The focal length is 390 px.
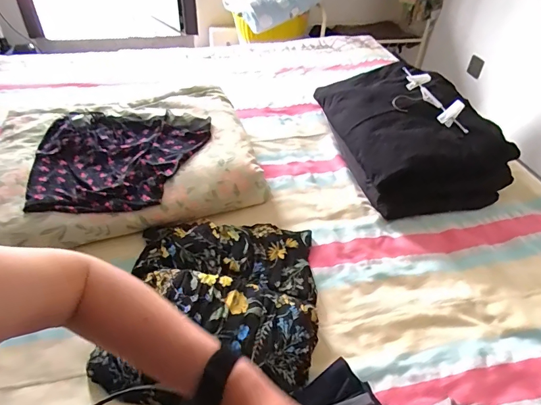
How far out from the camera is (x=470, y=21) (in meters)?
1.976

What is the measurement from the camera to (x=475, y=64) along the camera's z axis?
195.6 centimetres

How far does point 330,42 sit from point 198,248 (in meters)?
1.270

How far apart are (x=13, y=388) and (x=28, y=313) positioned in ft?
1.314

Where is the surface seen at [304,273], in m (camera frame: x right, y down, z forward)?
(0.061, 0.128, 0.701)

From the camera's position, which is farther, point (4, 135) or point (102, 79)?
point (102, 79)

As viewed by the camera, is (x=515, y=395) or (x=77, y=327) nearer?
(x=77, y=327)

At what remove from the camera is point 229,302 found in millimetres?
601

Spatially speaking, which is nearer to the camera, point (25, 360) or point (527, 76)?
point (25, 360)

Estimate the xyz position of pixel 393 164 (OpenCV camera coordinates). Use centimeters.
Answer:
(26.0, -8.0, 82.0)

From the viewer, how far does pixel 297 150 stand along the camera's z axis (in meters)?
1.042

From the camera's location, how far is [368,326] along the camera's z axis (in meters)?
0.642

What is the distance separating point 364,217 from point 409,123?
256mm

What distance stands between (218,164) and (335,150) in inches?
14.73

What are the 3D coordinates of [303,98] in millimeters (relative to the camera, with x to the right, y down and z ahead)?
(105, -328, 1226)

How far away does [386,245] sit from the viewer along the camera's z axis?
2.557 feet

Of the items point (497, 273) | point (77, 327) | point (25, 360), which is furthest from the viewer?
point (497, 273)

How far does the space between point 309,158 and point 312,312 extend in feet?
1.615

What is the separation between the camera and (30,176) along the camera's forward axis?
2.579ft

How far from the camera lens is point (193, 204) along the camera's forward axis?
0.791m

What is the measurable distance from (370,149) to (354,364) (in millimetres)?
485

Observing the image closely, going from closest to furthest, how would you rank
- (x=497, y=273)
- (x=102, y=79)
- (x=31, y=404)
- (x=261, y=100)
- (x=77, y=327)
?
(x=77, y=327) → (x=31, y=404) → (x=497, y=273) → (x=261, y=100) → (x=102, y=79)

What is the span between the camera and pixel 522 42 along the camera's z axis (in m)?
1.641
